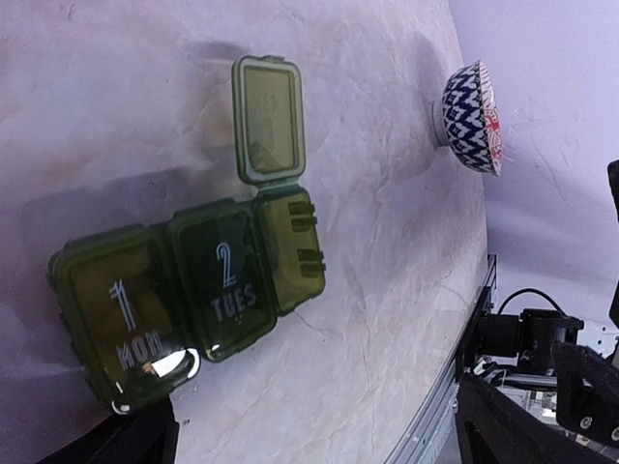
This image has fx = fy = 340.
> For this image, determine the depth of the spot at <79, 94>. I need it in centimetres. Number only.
7.6
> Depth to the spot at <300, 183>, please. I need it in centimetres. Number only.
15.0
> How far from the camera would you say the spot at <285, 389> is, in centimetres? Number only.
14.2
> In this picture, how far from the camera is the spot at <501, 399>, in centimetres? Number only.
7.2
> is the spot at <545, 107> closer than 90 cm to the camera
yes
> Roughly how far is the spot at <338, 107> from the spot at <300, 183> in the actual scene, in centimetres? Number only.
5.6
